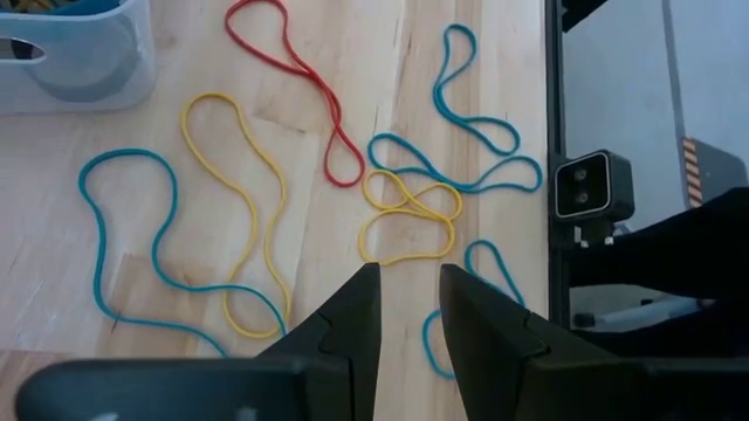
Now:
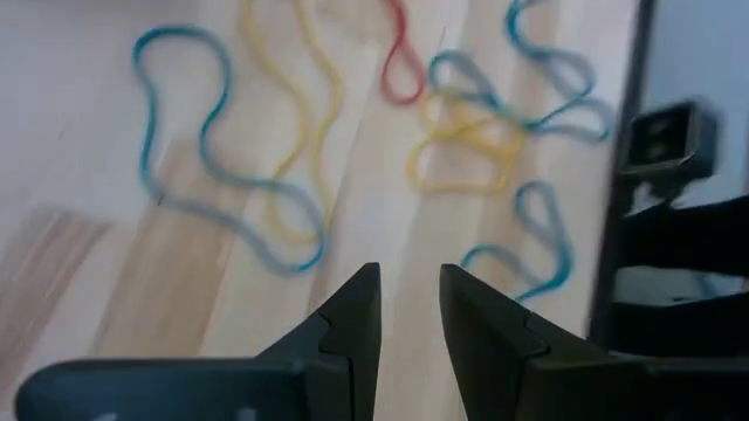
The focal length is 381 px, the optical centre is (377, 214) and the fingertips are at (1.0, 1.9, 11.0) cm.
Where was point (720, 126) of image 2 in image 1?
[632, 168]
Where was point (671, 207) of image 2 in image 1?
[606, 243]
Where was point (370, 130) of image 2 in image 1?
[319, 216]
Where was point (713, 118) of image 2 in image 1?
[624, 164]
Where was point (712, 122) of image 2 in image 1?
[623, 167]
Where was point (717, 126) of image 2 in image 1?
[629, 170]
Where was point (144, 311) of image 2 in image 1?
out of view
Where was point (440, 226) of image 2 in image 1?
[399, 296]
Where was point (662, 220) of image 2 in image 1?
[601, 256]
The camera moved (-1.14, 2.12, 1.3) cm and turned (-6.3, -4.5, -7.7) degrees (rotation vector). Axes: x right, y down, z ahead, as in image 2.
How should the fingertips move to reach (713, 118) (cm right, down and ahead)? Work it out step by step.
Match in image 1: (624, 164)
Lens distortion: small
Corrected for the turn = (624, 164) rotated by (6.3, 4.5, 7.7) degrees = (681, 155)
Parallax in y = 155 - 118 = 37 px
Pixels from centre = 155 - 214 = -59 px
Depth = (focal length · move down - pixels from centre · move ahead) / parallax = (381 · 2.12 - (-59) · 1.3) / 37 = (807.72 - (-76.7)) / 37 = 884.42 / 37 = 23.9 cm
Right of the camera ≈ 21.4 cm
Down from the camera ≈ -6.1 cm
From the fingertips = (right, down, depth) - fingertips = (21.4, -6.1, 23.9) - (1.0, 1.9, 11.0) = (20.4, -8.0, 12.9) cm
Between the fingers? no
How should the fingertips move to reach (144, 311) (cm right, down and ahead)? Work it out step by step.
Match in image 1: out of view, so can't triangulate
Depth by eye ≈ 17.4 cm
Right of the camera ≈ -10.8 cm
Down from the camera ≈ 4.5 cm
From the fingertips = (right, down, depth) - fingertips = (-10.8, 4.5, 17.4) - (1.0, 1.9, 11.0) = (-11.8, 2.6, 6.4) cm
Between the fingers? no
